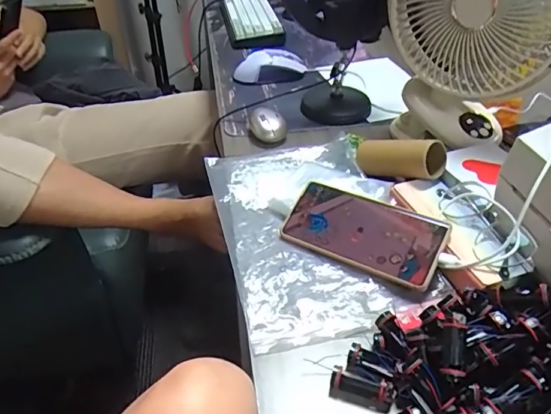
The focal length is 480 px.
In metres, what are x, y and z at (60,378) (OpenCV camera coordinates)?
(-0.492, 0.392, 1.080)

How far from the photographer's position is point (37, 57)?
1.236m

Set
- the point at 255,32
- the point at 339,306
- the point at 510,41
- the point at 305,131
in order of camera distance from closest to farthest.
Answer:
the point at 339,306
the point at 510,41
the point at 305,131
the point at 255,32

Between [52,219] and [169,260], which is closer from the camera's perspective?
[52,219]

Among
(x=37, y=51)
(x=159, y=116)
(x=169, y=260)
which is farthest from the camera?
(x=169, y=260)

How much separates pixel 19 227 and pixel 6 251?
0.051m

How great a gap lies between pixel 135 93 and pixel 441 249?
1.191 metres

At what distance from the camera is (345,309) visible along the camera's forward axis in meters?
0.442

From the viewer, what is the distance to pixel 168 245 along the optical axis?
154.6cm

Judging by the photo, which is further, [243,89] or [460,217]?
[243,89]

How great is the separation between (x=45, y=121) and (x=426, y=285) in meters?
1.024

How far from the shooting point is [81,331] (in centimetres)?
103.8

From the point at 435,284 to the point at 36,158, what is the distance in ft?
2.022

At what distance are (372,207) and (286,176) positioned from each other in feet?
0.433

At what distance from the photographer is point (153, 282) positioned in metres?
1.472

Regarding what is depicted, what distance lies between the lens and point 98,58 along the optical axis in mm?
1429

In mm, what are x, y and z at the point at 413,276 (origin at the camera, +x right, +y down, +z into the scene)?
(129, 66, 446)

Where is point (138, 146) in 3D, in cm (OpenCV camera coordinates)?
(-30.5, -13.6, 106.1)

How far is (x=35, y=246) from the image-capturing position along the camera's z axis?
748mm

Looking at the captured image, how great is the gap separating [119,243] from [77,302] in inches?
5.81

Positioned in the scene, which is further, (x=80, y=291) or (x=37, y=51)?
(x=37, y=51)

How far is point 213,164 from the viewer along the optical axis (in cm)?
62.4

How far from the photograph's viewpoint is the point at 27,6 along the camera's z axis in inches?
67.52
